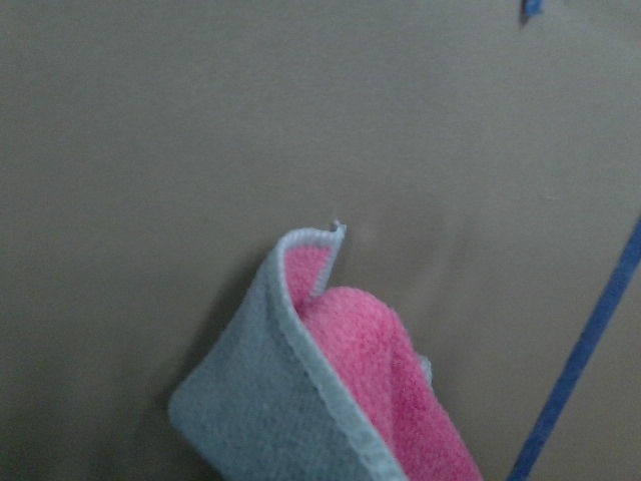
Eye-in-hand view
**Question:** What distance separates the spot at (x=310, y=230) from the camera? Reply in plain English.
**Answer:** The camera is separated from the spot at (x=310, y=230) by 16.5 cm.

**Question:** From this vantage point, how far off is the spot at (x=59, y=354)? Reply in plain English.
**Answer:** The spot at (x=59, y=354) has a depth from the camera of 17.1 cm.

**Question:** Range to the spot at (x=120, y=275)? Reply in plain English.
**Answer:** The distance between the lens and the spot at (x=120, y=275) is 16.5 cm.

